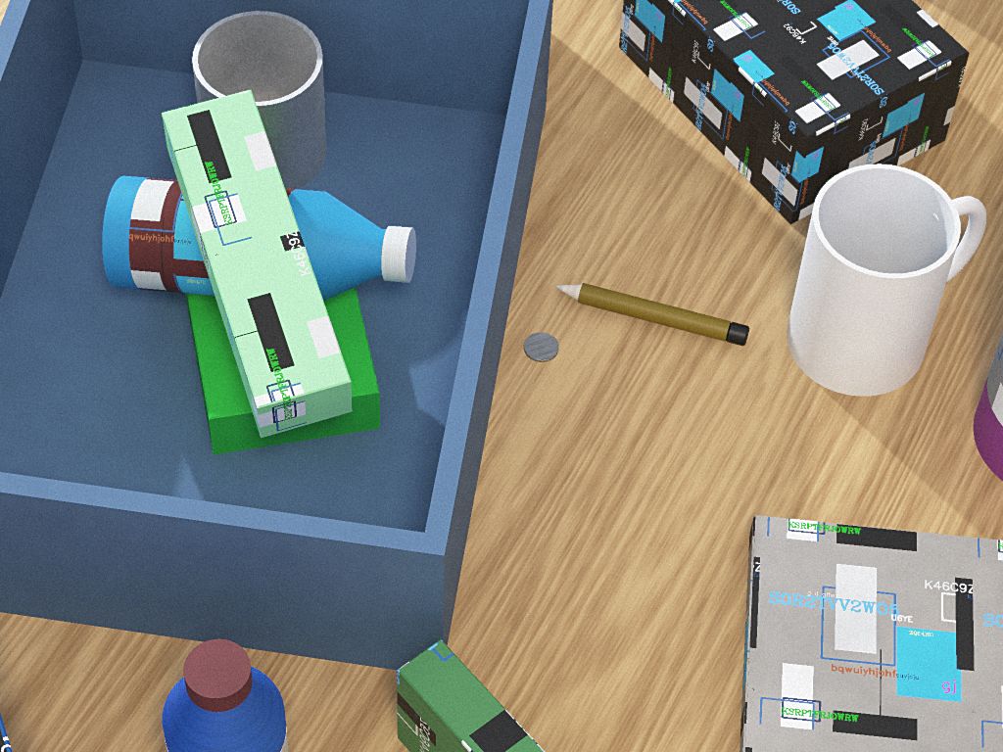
estimated depth of pixel (x=474, y=429): 1.2 meters
the marker seen at (x=658, y=312) z distance from camera: 1.3 meters
estimated depth of the coin seen at (x=541, y=347): 1.3 meters
the mug seen at (x=271, y=72) z-depth: 1.4 meters
pixel (x=747, y=20) camera range: 1.4 meters
point-to-point distance pixel (x=457, y=73)–the marker seen at (x=658, y=312): 0.2 meters
